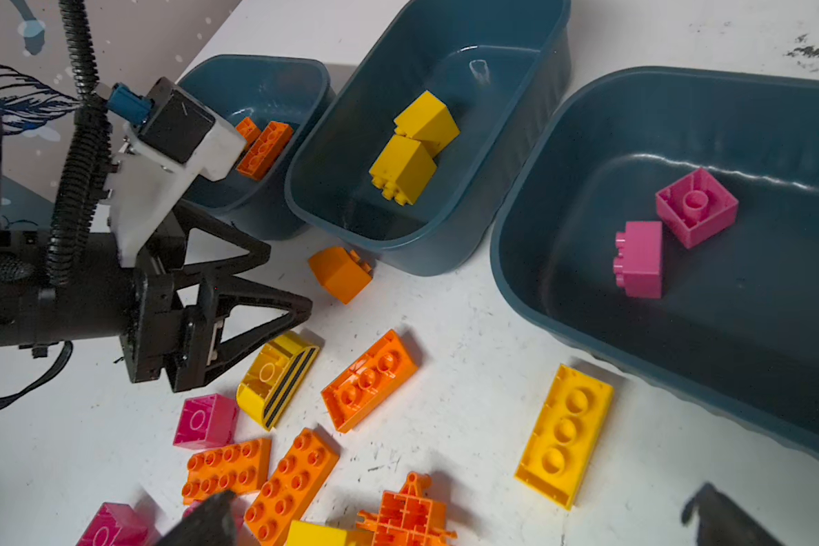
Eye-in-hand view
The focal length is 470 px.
Operator: How far would the fingers have to move in a straight line to touch the yellow oblong brick seen at (567,436), in cm? No need to be exact.
Robot: 17 centimeters
